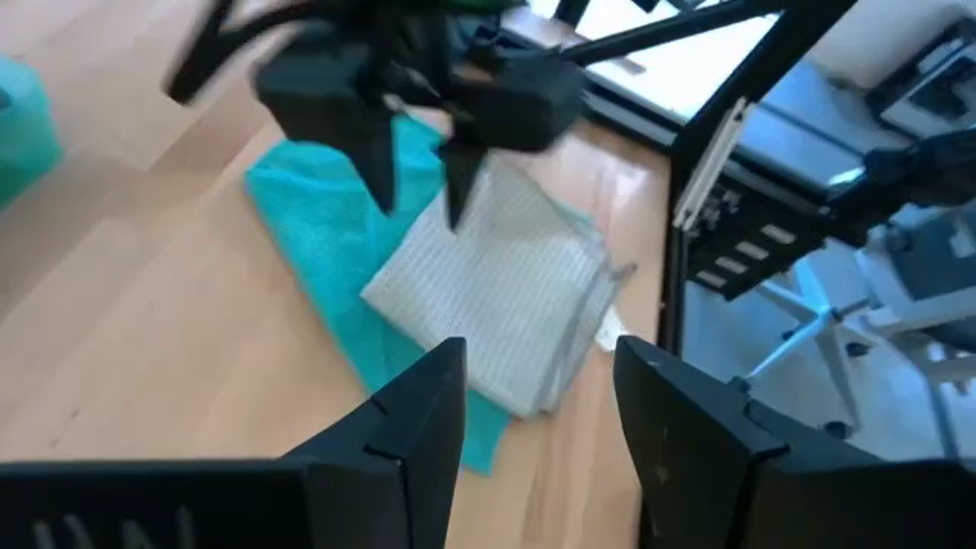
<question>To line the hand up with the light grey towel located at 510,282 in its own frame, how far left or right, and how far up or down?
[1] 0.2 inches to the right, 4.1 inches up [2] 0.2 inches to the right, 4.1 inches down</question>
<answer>[2]</answer>
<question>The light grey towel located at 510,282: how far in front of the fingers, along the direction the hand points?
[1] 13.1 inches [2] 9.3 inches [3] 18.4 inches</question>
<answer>[1]</answer>
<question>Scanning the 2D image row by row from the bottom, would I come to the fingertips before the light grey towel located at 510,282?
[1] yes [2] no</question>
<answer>[1]</answer>
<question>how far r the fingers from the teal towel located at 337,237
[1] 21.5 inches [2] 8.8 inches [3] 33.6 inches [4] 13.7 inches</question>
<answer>[4]</answer>
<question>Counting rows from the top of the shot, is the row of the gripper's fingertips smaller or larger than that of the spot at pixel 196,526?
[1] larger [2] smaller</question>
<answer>[2]</answer>
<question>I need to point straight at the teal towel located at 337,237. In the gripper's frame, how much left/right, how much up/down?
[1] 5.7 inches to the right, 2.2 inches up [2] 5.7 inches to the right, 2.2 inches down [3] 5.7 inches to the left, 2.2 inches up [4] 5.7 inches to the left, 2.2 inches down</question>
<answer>[4]</answer>
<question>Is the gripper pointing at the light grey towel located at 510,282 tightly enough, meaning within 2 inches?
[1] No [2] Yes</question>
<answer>[1]</answer>
